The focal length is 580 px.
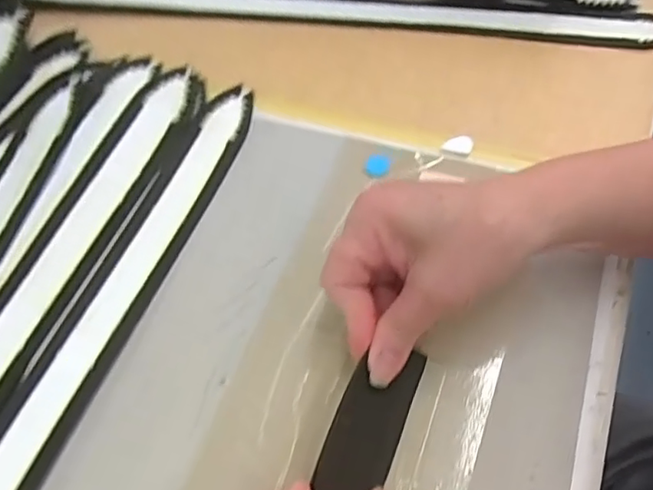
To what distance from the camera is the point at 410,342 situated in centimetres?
27.8

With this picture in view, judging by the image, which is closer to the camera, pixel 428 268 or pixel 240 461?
pixel 428 268

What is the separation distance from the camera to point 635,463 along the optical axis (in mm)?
412

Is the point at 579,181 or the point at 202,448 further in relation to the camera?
the point at 202,448

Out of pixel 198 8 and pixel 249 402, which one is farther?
pixel 198 8

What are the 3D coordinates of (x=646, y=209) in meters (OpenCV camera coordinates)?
(0.153, -0.017, 0.262)

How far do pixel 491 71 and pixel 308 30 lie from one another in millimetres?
140

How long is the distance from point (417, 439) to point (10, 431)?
0.204 metres

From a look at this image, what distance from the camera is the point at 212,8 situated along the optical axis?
488mm

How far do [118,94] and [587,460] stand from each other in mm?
363

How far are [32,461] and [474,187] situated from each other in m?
0.253

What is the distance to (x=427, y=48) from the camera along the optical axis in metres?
0.447

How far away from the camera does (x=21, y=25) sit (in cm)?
43.0

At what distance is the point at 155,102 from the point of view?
41.0cm

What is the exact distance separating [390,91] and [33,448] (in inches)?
12.10

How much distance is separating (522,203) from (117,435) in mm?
230

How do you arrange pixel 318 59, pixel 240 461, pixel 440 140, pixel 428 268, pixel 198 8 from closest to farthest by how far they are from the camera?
1. pixel 428 268
2. pixel 240 461
3. pixel 440 140
4. pixel 318 59
5. pixel 198 8

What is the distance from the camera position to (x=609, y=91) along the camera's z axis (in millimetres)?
402

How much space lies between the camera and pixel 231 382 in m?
0.309

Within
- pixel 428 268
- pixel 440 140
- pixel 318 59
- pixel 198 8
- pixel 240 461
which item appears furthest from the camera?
pixel 198 8

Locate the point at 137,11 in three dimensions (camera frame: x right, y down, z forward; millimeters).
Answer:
(-135, -169, 491)

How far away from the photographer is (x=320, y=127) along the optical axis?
1.340 feet

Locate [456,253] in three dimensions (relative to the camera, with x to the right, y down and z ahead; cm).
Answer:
(6.0, 0.5, 25.8)
